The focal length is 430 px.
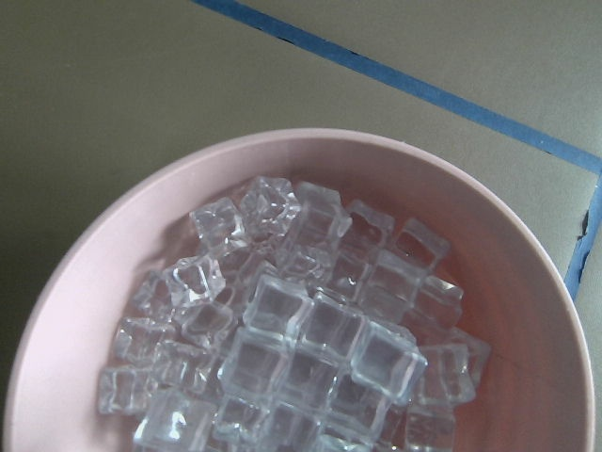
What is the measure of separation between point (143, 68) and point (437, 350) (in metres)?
0.21

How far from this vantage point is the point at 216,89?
243mm

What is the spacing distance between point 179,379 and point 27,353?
0.07 metres

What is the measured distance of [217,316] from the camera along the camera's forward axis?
192 millimetres

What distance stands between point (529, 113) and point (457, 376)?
0.16m

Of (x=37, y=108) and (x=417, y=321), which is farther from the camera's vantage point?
(x=37, y=108)

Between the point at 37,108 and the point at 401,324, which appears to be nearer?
the point at 401,324

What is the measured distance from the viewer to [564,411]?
0.17m

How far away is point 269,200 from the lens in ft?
0.62

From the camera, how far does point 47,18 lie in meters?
0.24

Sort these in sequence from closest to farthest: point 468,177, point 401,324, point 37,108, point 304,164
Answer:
point 468,177 → point 304,164 → point 401,324 → point 37,108

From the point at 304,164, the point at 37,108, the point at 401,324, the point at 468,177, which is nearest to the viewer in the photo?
the point at 468,177

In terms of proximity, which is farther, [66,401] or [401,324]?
[401,324]

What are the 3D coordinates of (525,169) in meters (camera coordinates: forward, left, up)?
(0.258, -0.132, 0.032)

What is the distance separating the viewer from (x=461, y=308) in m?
0.21

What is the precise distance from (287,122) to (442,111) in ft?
0.30

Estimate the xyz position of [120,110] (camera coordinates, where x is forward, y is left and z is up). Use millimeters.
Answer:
(238, 99, 62)

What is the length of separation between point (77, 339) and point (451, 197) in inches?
6.05

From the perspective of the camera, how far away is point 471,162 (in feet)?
0.84

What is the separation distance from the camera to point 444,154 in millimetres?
254

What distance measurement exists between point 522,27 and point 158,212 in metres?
0.24

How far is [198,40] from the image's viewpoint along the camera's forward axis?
24.3 centimetres

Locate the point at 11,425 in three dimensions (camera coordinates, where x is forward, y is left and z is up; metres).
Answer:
(0.137, 0.092, -0.063)
